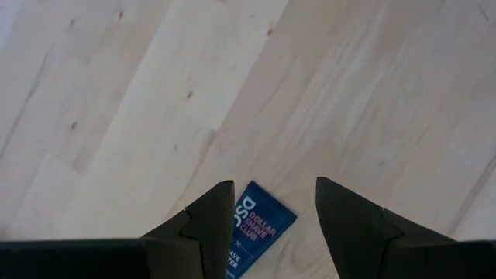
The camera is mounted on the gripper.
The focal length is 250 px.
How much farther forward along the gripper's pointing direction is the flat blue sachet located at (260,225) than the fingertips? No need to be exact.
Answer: 3 inches
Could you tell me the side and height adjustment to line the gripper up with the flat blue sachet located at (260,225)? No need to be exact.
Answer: Left: 0 inches, down: 3 inches
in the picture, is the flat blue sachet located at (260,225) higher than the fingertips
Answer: No
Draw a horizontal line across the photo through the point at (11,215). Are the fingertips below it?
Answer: No
